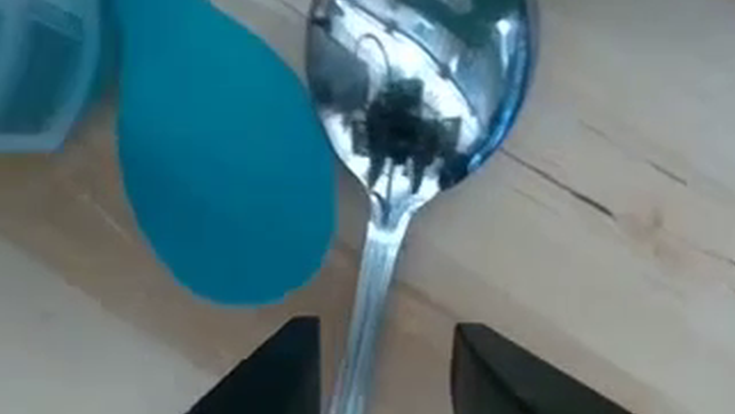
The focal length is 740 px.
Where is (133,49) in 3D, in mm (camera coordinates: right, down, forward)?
(-42, -28, 132)

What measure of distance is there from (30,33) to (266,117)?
4.8 centimetres

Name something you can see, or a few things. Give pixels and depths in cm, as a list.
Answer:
- blue plastic spoon (202, 154): 13.3 cm
- metal spoon (413, 28): 13.2 cm

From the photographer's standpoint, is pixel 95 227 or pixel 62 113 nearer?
pixel 62 113

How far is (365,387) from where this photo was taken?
0.142 meters

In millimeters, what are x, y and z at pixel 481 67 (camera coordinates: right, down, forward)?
(20, -24, 133)

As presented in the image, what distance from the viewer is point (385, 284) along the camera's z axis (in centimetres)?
14.0

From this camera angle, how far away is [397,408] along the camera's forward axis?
14.3 centimetres

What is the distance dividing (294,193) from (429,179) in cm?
2.5

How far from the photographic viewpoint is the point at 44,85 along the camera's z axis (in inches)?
4.00

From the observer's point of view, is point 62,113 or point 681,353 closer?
point 62,113

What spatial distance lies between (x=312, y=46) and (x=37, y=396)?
8.5 centimetres

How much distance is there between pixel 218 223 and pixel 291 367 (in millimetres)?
55

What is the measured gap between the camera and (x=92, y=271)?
0.138 meters

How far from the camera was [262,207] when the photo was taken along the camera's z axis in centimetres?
13.6

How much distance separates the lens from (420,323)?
0.465 ft

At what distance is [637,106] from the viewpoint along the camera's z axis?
140 millimetres

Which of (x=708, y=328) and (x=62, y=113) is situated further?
(x=708, y=328)
